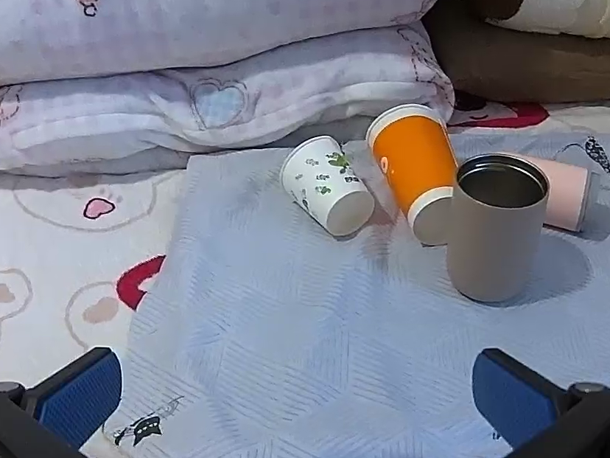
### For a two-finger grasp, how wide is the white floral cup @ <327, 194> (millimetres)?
59 mm

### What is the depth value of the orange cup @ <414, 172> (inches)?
19.7 in

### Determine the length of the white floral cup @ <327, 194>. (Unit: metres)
0.101 m

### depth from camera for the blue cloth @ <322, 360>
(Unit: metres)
0.413 m

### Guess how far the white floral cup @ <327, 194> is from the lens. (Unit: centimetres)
50.2 cm

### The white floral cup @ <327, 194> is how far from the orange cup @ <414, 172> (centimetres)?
8.4 cm

